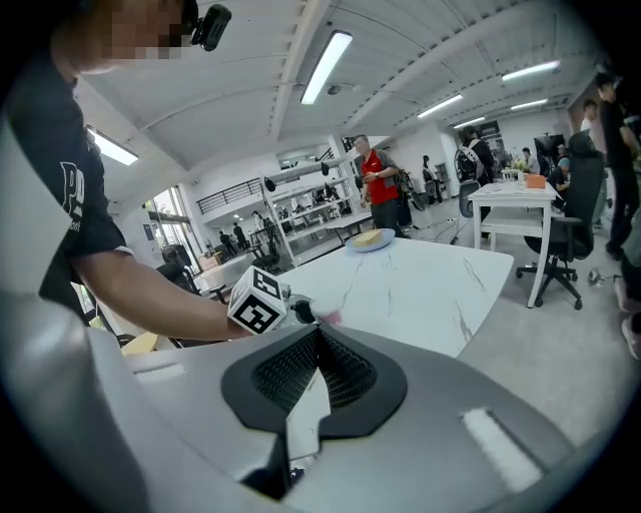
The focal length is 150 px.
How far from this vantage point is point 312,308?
0.858 feet

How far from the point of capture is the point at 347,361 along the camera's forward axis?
0.08m

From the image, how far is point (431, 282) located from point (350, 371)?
1.176 ft

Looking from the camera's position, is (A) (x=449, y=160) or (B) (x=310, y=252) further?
(A) (x=449, y=160)

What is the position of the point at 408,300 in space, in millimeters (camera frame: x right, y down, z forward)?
(198, 112, 309)

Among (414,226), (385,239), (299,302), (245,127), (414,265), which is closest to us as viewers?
(299,302)

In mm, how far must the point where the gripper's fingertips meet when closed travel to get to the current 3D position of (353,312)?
269

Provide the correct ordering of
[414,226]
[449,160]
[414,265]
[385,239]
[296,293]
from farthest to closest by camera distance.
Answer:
[449,160] > [414,226] > [385,239] > [296,293] > [414,265]

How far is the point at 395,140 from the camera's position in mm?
4673

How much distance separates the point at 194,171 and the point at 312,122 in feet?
9.06

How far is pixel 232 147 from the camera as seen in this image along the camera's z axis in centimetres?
253.5

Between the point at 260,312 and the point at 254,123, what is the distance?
3317 millimetres

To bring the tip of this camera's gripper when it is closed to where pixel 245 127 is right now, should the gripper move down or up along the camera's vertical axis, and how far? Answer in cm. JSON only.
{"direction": "up", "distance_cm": 232.9}

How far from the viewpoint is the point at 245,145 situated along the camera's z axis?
2629 millimetres

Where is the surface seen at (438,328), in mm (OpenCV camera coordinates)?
(207, 137, 212)

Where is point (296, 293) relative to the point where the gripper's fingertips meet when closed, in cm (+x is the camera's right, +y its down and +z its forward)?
(-8.2, 9.8, 42.2)

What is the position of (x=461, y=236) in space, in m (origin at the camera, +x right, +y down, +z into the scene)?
(2.184, -0.220, 1.863)

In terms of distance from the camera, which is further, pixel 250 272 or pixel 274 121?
pixel 274 121

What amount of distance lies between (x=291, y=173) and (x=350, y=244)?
2.61 metres

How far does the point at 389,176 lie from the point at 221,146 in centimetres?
315.3

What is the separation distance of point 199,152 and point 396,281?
3697 millimetres

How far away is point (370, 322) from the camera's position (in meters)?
0.29

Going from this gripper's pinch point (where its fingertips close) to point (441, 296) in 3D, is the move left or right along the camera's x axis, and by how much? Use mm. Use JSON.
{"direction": "right", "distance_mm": 269}

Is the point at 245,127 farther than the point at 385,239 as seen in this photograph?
Yes

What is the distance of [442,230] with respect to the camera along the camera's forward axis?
7.621 ft

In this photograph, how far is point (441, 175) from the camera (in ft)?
13.64

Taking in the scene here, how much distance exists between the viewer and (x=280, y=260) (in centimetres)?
330.6
